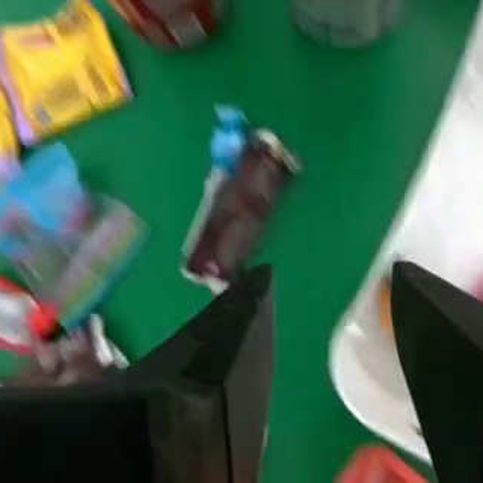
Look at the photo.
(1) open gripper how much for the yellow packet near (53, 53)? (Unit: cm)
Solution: about 7.0cm
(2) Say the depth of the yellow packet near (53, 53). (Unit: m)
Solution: about 0.299m
